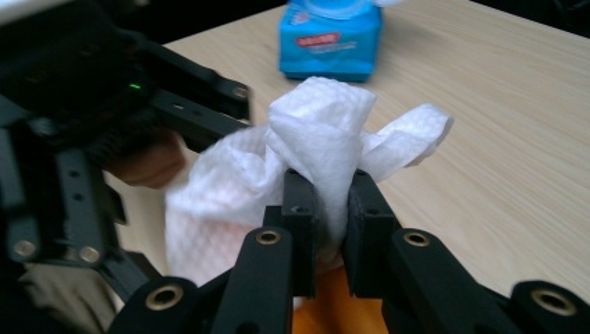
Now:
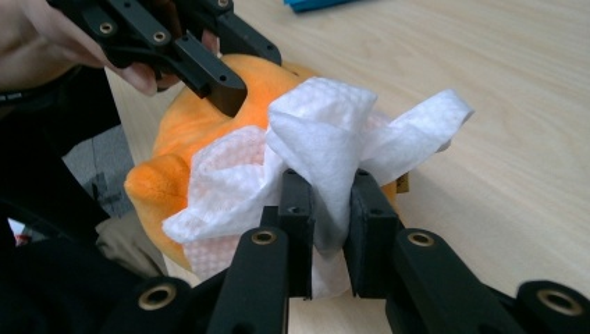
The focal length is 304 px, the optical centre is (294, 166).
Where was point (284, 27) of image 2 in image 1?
[273, 88]
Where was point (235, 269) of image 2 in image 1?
on the gripper
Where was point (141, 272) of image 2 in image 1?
[76, 325]
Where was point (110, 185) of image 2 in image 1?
hidden
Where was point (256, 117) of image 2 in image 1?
hidden
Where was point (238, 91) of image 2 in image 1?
moved
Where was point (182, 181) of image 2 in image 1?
hidden
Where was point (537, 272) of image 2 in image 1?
out of view
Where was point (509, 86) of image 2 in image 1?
[471, 197]
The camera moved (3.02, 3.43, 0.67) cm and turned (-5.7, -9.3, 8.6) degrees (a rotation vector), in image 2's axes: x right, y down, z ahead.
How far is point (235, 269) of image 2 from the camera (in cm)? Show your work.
Match in image 1: it moves with the camera, so can't triangulate
Depth ≈ 5.8 cm
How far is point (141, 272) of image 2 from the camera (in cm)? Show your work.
Match in image 1: (76, 325)
Lens distortion: small
Corrected for the turn = (76, 325) rotated by (5.7, 9.3, -8.6) degrees = (171, 300)
Parallax in x = 171 − 141 = 30 px
Pixels from centre = 171 − 294 = -123 px
Depth = (focal length × move right − pixels from centre × move ahead) ÷ parallax = (304 × 3.02 − (-123) × 0.67) ÷ 30 = (918.08 − (-82.41)) ÷ 30 = 1000.49 ÷ 30 = 33.3 cm
